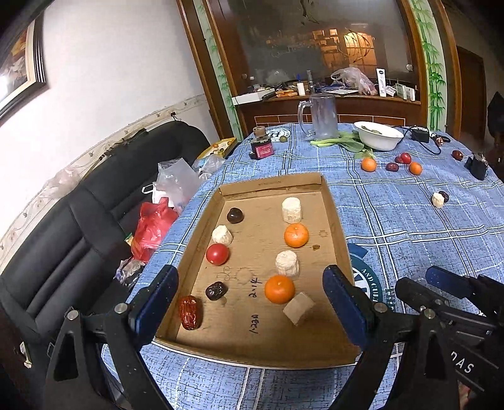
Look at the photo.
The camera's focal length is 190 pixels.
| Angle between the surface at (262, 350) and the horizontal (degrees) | 1° |
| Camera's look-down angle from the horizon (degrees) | 36° |
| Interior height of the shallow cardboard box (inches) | 1.2 inches |
